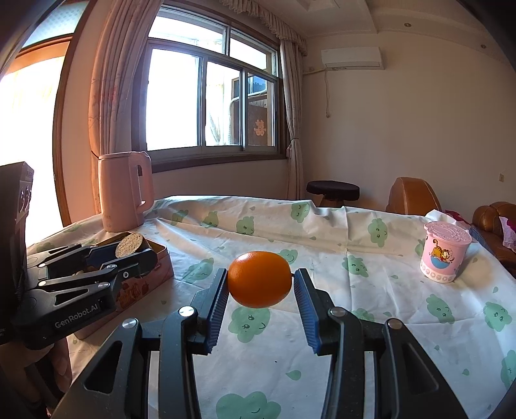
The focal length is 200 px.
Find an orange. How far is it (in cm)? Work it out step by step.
Pixel: (258, 277)
Edges: (227, 279), (291, 279)
Size in the image = 291 − 227 = 64 px
Actual size ≈ 3.6 cm
Distance = focal length × actual size ÷ size in the image = 200 × 3.6 ÷ 64 = 11.2 cm
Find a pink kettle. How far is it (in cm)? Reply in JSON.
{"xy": [126, 192], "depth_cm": 44.0}
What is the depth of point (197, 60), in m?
1.209
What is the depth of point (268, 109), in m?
2.117
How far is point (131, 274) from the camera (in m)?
0.126
